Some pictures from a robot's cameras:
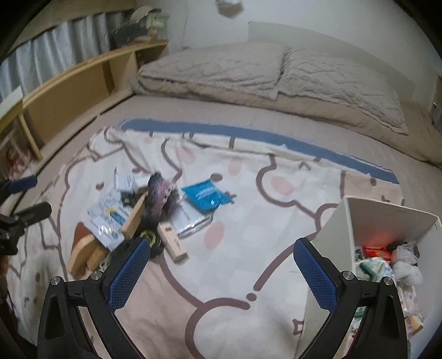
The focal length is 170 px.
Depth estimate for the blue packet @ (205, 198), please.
11.0 inches
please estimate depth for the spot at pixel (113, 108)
26.1 inches
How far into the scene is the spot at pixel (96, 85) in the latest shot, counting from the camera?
26.6 inches
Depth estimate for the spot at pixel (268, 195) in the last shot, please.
11.8 inches
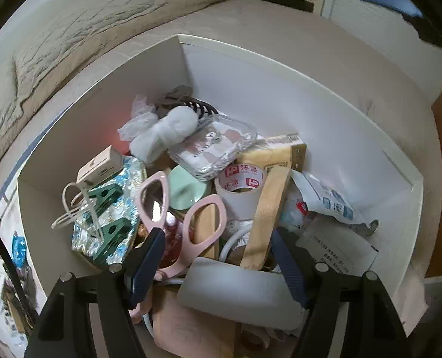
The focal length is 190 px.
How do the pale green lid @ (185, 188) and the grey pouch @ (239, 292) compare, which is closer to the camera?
the grey pouch
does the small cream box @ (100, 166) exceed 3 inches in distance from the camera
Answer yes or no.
yes
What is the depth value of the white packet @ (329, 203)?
5.3 inches
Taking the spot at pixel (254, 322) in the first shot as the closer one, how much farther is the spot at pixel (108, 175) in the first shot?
7.3 inches
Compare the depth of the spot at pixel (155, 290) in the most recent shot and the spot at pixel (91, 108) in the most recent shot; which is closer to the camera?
the spot at pixel (155, 290) in the most recent shot
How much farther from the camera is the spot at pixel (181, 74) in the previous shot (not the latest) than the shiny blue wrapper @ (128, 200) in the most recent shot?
19.0 inches
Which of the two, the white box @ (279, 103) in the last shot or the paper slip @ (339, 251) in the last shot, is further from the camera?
the white box
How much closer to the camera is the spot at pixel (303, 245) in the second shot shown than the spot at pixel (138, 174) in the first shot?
9.2 inches
